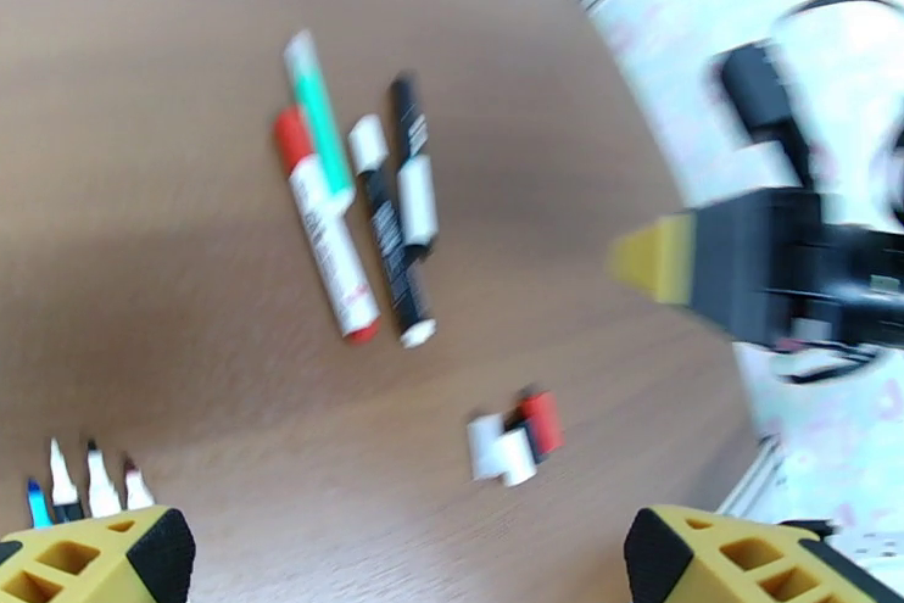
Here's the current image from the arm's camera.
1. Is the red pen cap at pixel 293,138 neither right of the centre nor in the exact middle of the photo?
yes
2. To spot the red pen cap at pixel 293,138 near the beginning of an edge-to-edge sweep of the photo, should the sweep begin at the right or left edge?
left
